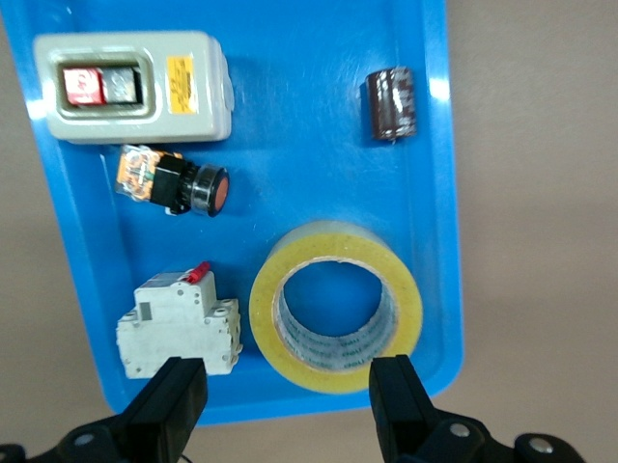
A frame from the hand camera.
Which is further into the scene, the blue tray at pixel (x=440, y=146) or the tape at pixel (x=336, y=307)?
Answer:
the tape
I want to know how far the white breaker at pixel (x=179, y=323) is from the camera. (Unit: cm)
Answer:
25.4 centimetres
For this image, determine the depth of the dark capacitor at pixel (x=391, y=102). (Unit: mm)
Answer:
236 millimetres
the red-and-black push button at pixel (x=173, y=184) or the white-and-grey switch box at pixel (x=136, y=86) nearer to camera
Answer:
the white-and-grey switch box
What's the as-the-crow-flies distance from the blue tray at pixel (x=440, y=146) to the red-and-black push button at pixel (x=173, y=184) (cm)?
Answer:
17.3 centimetres
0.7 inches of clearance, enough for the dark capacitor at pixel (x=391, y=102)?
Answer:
no
